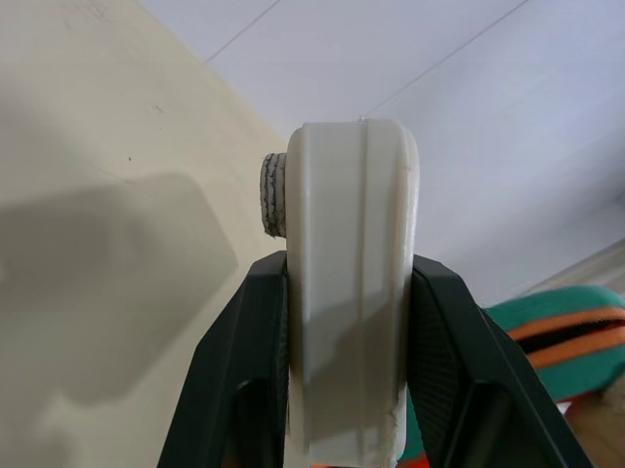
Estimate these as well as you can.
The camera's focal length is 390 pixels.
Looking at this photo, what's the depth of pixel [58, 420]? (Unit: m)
about 0.132 m
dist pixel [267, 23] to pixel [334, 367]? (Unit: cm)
about 45.2 cm
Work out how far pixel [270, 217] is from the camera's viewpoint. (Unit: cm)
about 8.9 cm
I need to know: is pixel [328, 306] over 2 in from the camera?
yes
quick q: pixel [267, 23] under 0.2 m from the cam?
no
